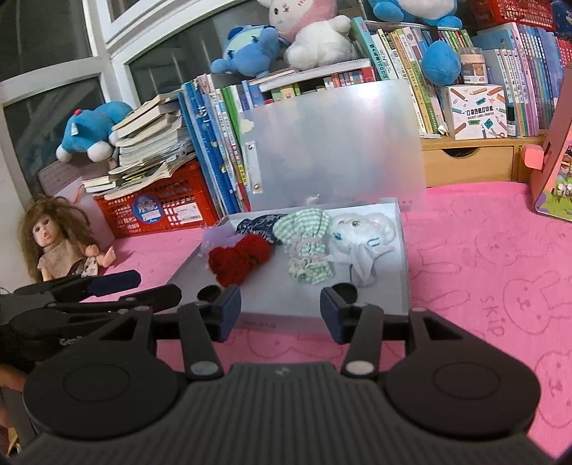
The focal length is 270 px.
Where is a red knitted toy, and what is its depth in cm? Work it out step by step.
Pixel: (238, 258)
Opposite edges: (215, 277), (261, 236)
Apparent size = sqrt((261 - 215)**2 + (277 - 236)**2) = 62 px
Real size ~ 8.4 cm
Depth = focal length * real size / apparent size = 270 * 8.4 / 62 = 36.6 cm
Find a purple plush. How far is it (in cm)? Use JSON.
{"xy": [217, 238], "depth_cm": 39.4}
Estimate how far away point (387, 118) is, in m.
0.378
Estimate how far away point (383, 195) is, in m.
0.415
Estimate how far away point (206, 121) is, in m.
0.458
